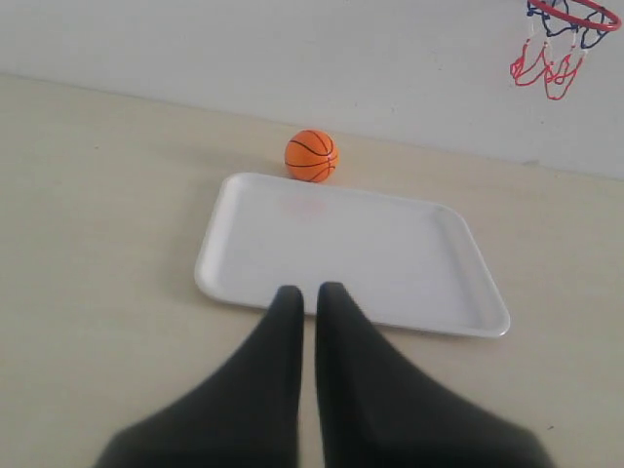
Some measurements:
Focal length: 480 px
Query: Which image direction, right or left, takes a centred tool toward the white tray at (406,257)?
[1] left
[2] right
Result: [2]
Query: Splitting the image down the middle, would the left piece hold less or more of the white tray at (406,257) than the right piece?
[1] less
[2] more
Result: [1]
